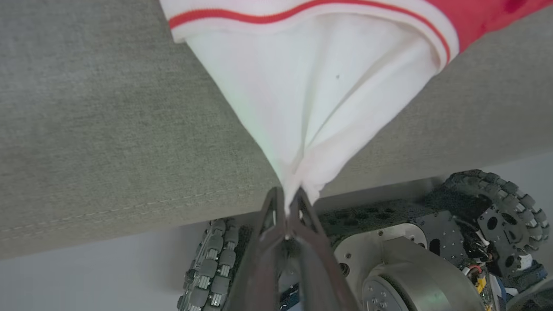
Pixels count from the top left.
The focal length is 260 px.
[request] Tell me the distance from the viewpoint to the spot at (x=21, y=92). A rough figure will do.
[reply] The z-distance from the camera to the spot at (x=21, y=92) is 12 cm.
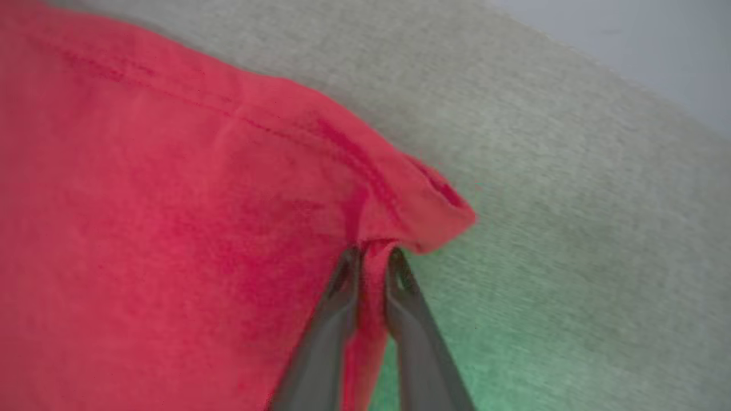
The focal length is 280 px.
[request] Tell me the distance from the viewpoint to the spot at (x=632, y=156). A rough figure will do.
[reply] The z-distance from the camera to the spot at (x=632, y=156) is 11 cm.
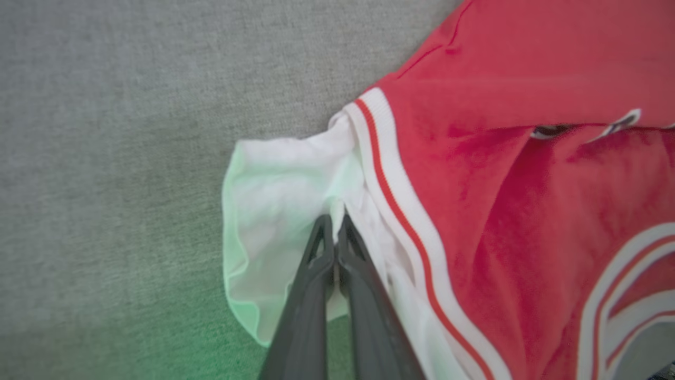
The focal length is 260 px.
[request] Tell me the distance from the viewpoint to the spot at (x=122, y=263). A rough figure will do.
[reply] The z-distance from the camera to the spot at (x=122, y=263) is 9 cm.
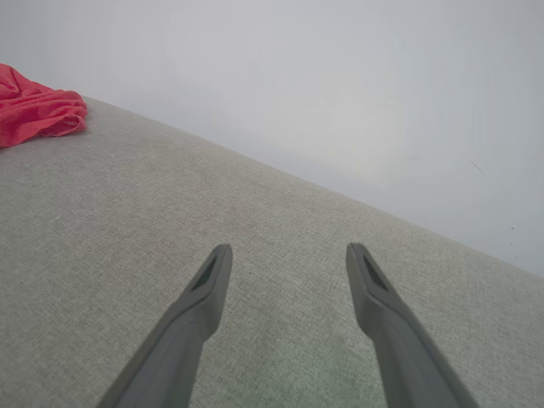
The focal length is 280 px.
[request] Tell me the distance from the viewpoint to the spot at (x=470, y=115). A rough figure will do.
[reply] The z-distance from the camera to the spot at (x=470, y=115) is 32 cm.
